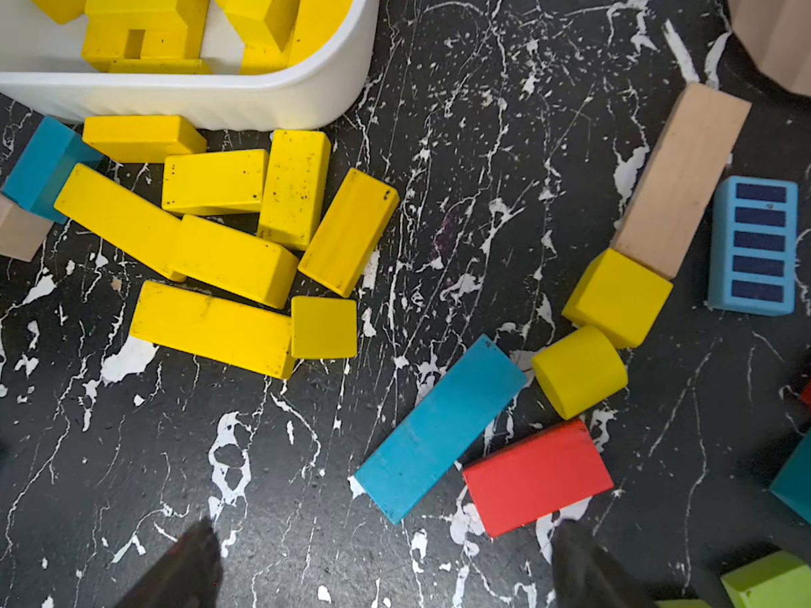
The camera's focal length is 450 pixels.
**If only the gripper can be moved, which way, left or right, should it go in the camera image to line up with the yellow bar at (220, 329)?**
Left

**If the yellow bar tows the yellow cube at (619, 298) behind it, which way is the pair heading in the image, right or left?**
Left

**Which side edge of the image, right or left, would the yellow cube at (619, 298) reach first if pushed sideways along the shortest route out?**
Right

